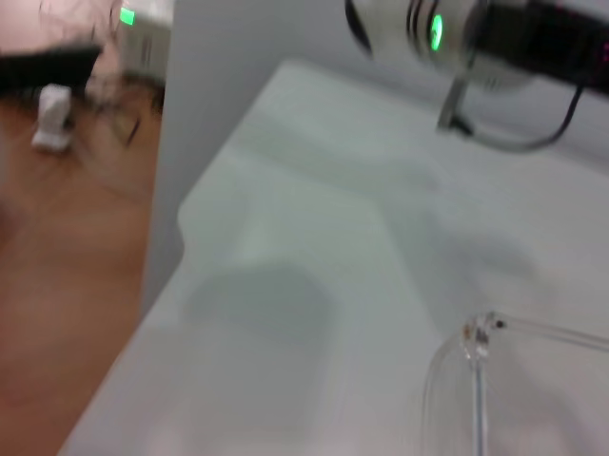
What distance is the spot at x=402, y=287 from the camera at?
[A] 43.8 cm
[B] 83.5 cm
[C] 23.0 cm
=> [A] 43.8 cm
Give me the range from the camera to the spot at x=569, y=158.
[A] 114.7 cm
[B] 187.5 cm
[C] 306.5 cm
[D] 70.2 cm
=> [D] 70.2 cm
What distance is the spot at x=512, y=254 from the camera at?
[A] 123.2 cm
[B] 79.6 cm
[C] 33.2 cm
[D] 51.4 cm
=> [D] 51.4 cm
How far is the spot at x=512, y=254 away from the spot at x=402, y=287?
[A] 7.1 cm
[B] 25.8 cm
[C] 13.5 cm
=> [C] 13.5 cm
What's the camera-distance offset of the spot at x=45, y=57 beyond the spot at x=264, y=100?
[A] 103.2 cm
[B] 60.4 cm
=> [A] 103.2 cm
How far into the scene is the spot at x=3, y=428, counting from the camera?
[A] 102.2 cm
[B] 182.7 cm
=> [A] 102.2 cm
